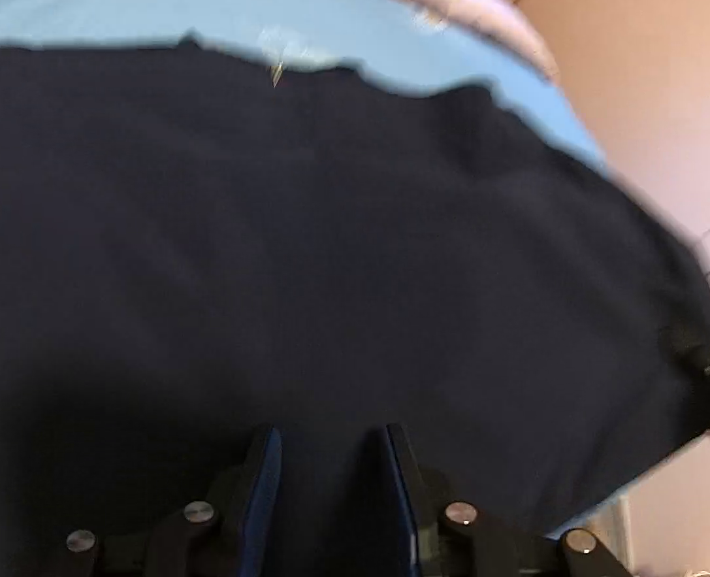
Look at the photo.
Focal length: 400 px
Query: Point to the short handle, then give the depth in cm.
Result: This photo doesn't show any short handle.
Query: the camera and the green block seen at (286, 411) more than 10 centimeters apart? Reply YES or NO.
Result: I can't spot any green block.
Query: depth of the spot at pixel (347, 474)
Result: 11.3 centimeters
